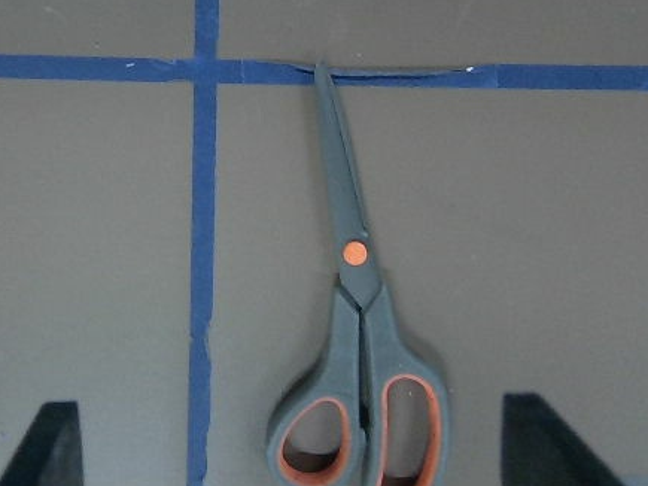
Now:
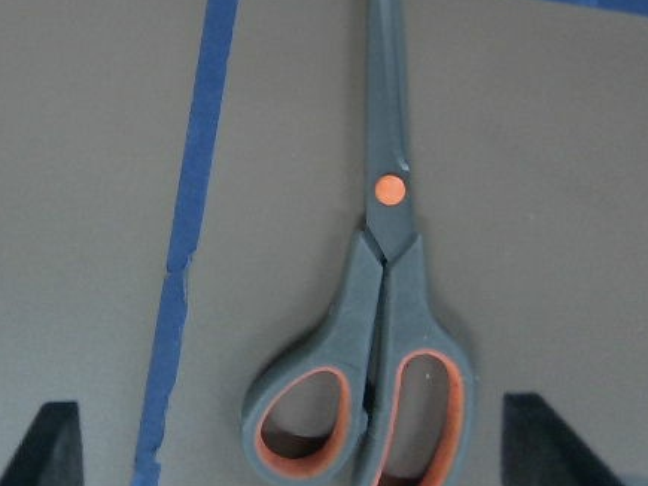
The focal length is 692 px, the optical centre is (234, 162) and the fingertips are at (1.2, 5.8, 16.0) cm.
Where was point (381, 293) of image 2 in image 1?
[360, 334]
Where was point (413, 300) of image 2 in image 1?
[386, 336]
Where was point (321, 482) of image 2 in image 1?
out of view
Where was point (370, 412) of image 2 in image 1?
[366, 428]
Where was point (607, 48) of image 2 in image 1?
[512, 118]
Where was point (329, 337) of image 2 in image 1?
[325, 374]
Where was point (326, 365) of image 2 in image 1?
[326, 396]
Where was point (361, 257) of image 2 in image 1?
[340, 308]
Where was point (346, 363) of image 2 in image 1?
[340, 392]
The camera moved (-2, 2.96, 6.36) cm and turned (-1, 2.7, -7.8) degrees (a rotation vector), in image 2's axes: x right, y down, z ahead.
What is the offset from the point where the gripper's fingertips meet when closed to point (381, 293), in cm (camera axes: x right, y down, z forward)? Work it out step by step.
In image 1: (360, 334)
Lens distortion: small
Without the rotation = (360, 334) rotated by (1, -2.7, 7.8) degrees = (303, 333)
Parallax in x = 303 - 381 = -78 px
Pixels from centre = 303 - 234 = 69 px
Depth = (focal length * move right - pixels from centre * move ahead) / parallax = (692 * (-2) - 69 * 6.36) / (-78) = (-1384 - 438.84) / (-78) = -1822.84 / (-78) = 23.4 cm
Right of the camera = (x - centre x) * depth / focal length = (381 - 234) * 23.4 / 692 = 5.0 cm
Down from the camera = (y - centre y) * depth / focal length = (293 - 162) * 23.4 / 692 = 4.4 cm
From the fingertips = (right, down, depth) - fingertips = (5.0, 4.4, 23.4) - (1.2, 5.8, 16.0) = (3.8, -1.4, 7.4) cm
Between the fingers? no
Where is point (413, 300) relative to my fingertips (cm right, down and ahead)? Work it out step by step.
In image 1: (386, 336)
Lens distortion: small
Without the rotation = (386, 336) rotated by (1, -2.7, 7.8) degrees = (328, 338)
Parallax in x = 328 - 413 = -85 px
Pixels from centre = 328 - 234 = 94 px
Depth = (focal length * move right - pixels from centre * move ahead) / parallax = (692 * (-2) - 94 * 6.36) / (-85) = (-1384 - 597.84) / (-85) = -1981.84 / (-85) = 23.3 cm
Right of the camera = (x - centre x) * depth / focal length = (413 - 234) * 23.3 / 692 = 6.0 cm
Down from the camera = (y - centre y) * depth / focal length = (300 - 162) * 23.3 / 692 = 4.6 cm
From the fingertips = (right, down, depth) - fingertips = (6.0, 4.6, 23.3) - (1.2, 5.8, 16.0) = (4.8, -1.2, 7.3) cm
Between the fingers? no
